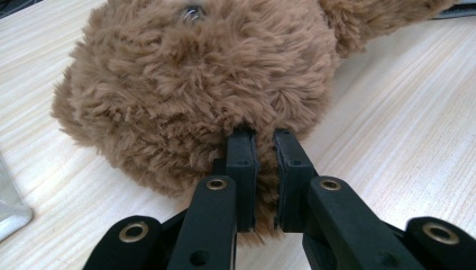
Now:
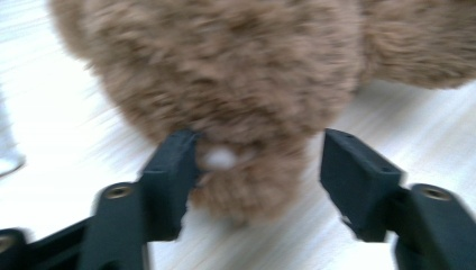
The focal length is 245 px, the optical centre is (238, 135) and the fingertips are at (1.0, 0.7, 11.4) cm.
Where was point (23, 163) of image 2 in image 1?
[34, 215]
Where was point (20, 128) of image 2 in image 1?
[23, 180]
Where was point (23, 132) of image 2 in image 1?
[26, 184]
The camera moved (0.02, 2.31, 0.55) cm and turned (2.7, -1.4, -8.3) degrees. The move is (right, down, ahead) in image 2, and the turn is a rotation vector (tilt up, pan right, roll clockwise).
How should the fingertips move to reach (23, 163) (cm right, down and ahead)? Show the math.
Match in image 1: (34, 215)
Lens distortion: small
Without the rotation = (34, 215) rotated by (-2.7, 1.4, 8.3) degrees = (31, 196)
Disparity in y = 196 - 163 = 33 px
Pixels from centre = 196 - 135 = 61 px
Depth = (focal length * move down - pixels from centre * move ahead) / disparity = (245 * 2.31 - 61 * 0.55) / 33 = (565.95 - 33.55) / 33 = 532.4 / 33 = 16.1 cm
Right of the camera ≈ -14.3 cm
Down from the camera ≈ 1.9 cm
Offset = (right, down, depth) - fingertips = (-14.3, 1.9, 16.1) - (1.0, 0.7, 11.4) = (-15.3, 1.2, 4.7) cm
Would the fingertips close on that exact spot? no
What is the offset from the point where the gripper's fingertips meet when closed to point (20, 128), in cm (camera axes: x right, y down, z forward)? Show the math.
Match in image 1: (23, 180)
Lens distortion: small
Without the rotation = (23, 180) rotated by (-2.7, 1.4, 8.3) degrees = (27, 160)
Disparity in y = 160 - 128 = 32 px
Pixels from centre = 160 - 135 = 25 px
Depth = (focal length * move down - pixels from centre * move ahead) / disparity = (245 * 2.31 - 25 * 0.55) / 32 = (565.95 - 13.75) / 32 = 552.2 / 32 = 17.3 cm
Right of the camera ≈ -15.6 cm
Down from the camera ≈ -0.5 cm
Offset = (right, down, depth) - fingertips = (-15.6, -0.5, 17.3) - (1.0, 0.7, 11.4) = (-16.6, -1.2, 5.9) cm
Would the fingertips close on that exact spot? no
